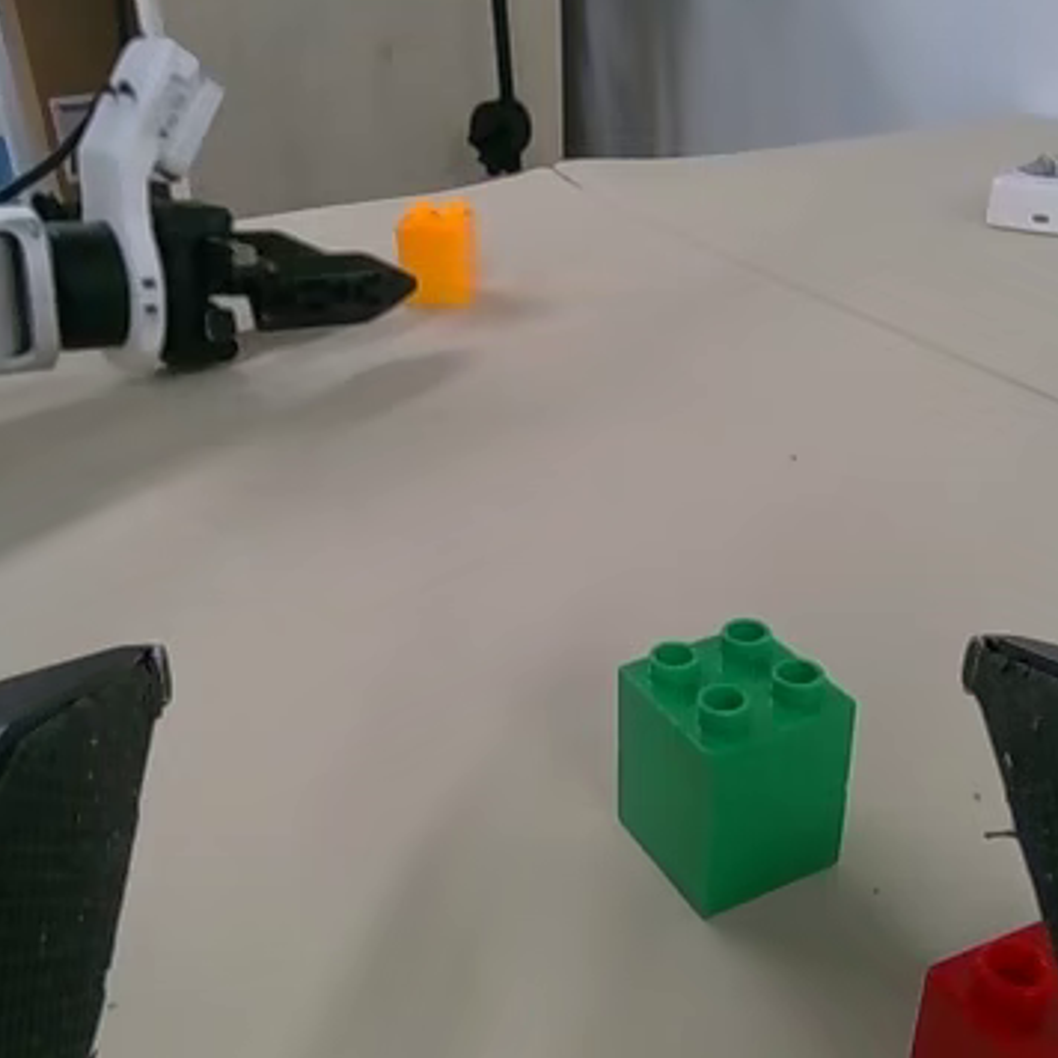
Tell me the width of the orange-yellow cube near (432, 233) in the real world. (in millimeters) Leave out the unit. 34
Along the viewing direction, how far away is the orange-yellow cube near (432, 233) (millimeters)? Leave out the unit. 534
